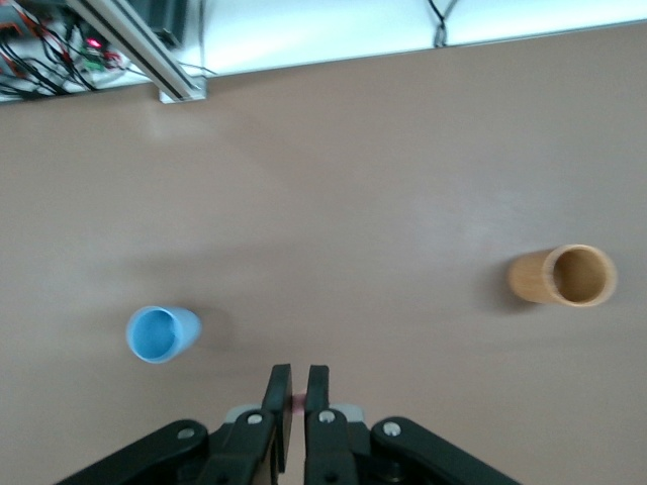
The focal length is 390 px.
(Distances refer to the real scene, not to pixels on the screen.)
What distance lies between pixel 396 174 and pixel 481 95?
0.641 ft

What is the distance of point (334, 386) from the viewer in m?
0.639

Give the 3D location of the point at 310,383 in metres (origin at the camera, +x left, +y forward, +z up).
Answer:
(0.006, 0.143, -0.051)

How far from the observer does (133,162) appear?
0.701 metres

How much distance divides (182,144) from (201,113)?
66 millimetres

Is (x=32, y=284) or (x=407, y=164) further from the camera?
(x=32, y=284)

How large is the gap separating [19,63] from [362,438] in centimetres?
90.5

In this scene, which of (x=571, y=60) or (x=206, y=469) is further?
(x=571, y=60)

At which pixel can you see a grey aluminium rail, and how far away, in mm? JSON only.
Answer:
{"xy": [142, 46], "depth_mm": 522}

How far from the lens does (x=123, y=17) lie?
0.454 metres

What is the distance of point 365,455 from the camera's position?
0.350 feet

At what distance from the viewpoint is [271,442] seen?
0.362ft

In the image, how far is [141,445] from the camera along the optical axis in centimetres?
10.4

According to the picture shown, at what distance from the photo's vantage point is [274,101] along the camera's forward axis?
68.6 cm

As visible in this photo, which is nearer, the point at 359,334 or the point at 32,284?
the point at 359,334

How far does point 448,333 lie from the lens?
62.9 cm

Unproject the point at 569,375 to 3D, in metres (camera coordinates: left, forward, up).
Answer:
(-0.381, 0.606, -0.206)

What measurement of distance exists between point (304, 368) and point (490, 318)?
312 millimetres
